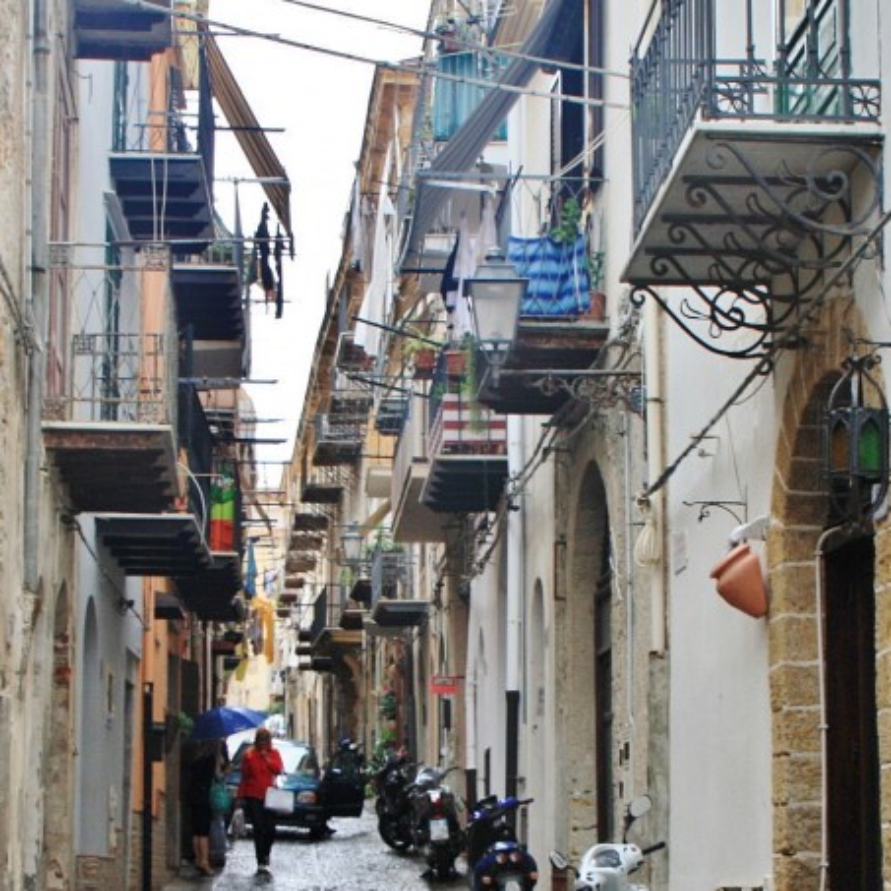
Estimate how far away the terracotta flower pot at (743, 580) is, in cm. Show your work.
Edge pixels: (747, 541), (747, 617)
Physical size ≈ 36.7 cm
Size in pixels = 617 − 541 = 76 px
Focal length ≈ 1960 px
Distance = focal length × physical size / size in pixels = 1960 × 36.7 / 76 = 946.5 cm
